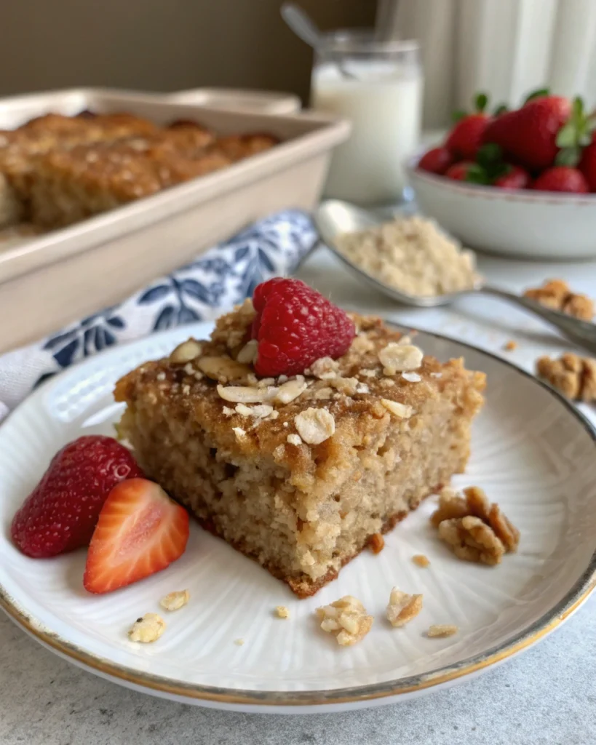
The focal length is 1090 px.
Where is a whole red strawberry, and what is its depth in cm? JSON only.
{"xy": [71, 496], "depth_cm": 29.5}
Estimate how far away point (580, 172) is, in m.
0.473
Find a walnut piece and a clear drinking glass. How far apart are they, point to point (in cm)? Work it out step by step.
Walnut piece: pixel (474, 527), depth ≈ 29.6 cm
Clear drinking glass: pixel (370, 112), depth ≈ 55.2 cm
Gap across the image ≈ 17.4 cm
Depth gap = 55.2 − 29.6 = 25.6 cm
Distance = √(gap across the image² + depth gap²) = √(17.4² + 25.6²) = 31.0 cm
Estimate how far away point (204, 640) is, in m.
0.272
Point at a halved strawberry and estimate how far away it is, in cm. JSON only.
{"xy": [134, 536], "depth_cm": 28.9}
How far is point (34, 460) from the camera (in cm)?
32.4
